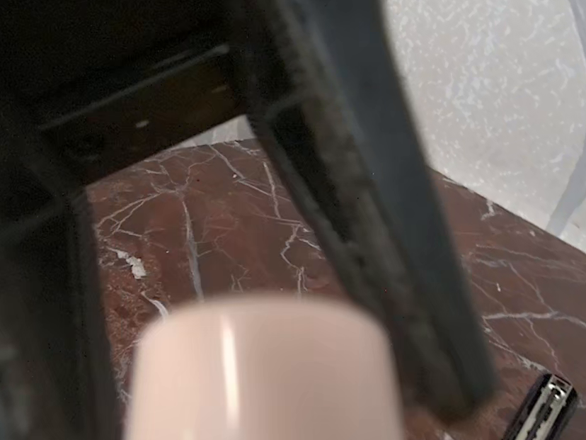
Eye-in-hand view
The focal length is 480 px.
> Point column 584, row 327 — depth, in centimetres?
approx. 46.3 cm
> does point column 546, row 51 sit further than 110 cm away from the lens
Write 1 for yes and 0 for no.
0
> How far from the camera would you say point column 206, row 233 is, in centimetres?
approx. 49.4 cm
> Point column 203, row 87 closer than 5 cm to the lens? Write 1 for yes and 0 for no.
0
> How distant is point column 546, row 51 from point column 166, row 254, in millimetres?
approx. 512 mm
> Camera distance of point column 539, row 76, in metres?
approx. 0.628 m
